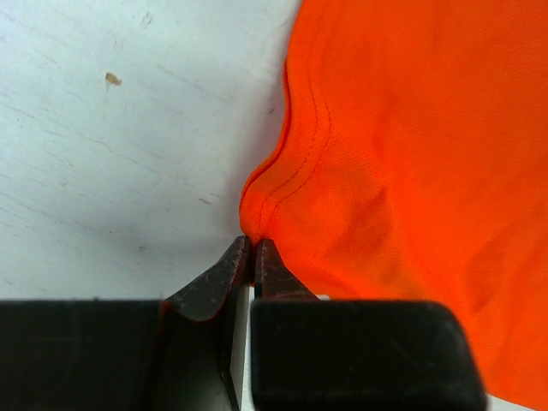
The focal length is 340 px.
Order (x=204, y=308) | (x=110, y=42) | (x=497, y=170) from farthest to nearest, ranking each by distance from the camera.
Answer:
(x=497, y=170), (x=110, y=42), (x=204, y=308)

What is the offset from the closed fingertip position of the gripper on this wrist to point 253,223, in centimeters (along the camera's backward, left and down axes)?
(-0.5, 0.1, -1.0)

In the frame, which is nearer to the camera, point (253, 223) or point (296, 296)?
point (296, 296)

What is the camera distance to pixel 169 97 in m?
0.150

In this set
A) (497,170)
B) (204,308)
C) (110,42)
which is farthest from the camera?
(497,170)

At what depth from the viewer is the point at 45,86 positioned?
0.482 feet

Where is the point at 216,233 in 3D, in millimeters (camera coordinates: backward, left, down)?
(-168, 26, 12)

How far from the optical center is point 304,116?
5.90 inches

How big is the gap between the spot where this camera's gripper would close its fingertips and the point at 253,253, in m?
0.004

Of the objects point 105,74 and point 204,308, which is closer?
point 204,308

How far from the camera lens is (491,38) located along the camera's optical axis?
0.486 ft

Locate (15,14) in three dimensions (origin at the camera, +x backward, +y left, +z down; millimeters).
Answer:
(-139, 105, -81)

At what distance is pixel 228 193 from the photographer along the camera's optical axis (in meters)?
0.163

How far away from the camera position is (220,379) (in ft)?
0.225

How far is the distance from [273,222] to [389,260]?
0.195 feet

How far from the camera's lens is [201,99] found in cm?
15.1

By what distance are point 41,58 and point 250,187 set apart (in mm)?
106

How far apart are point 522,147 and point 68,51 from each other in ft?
0.699

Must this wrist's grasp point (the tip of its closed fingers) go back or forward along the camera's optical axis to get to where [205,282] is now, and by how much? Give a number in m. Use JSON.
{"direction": "back", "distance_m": 0.056}

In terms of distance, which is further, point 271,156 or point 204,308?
point 271,156

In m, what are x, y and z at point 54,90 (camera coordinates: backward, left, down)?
(-0.148, 0.095, -0.053)

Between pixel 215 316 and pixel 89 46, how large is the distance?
0.138 metres

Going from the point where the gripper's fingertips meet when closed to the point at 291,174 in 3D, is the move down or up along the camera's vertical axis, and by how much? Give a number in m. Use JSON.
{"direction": "up", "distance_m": 0.033}

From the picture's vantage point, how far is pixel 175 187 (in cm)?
16.1

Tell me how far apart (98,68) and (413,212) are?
160 mm

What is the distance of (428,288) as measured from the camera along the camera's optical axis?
6.68 inches
